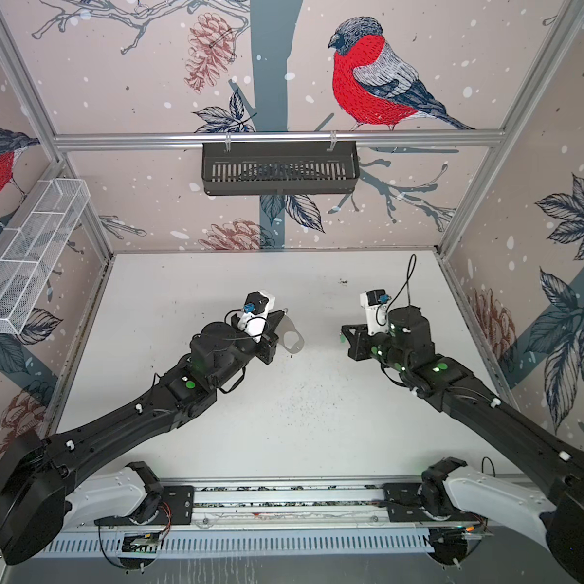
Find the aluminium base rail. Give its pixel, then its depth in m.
(241, 519), 0.736 m
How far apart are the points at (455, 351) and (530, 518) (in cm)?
55.9
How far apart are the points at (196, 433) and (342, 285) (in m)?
0.626
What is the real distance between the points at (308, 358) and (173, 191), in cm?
65.7
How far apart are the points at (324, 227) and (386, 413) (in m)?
0.636
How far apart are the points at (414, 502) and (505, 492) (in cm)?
25.2
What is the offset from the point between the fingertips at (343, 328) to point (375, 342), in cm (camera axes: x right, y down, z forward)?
3.7, 1.4, -11.6
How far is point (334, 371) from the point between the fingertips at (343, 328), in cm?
18.5
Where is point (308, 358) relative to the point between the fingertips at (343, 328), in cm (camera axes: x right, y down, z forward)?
-5.9, 10.5, 15.1
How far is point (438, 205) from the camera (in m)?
1.144
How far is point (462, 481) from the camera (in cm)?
60.8
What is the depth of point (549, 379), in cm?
81.3
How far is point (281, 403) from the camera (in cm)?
89.8
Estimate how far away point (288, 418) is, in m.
0.872
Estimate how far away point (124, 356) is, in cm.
98.9
